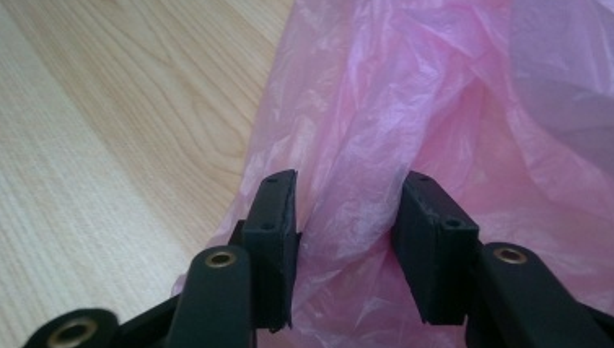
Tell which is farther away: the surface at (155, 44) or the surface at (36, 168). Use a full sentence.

Ranking the surface at (155, 44) and the surface at (36, 168) by depth, the farther comes out as the surface at (155, 44).

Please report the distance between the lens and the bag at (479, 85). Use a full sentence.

The estimated depth of the bag at (479, 85) from the camera is 0.120 meters.

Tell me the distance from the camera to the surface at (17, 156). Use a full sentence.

The surface at (17, 156) lies at roughly 0.129 meters from the camera.

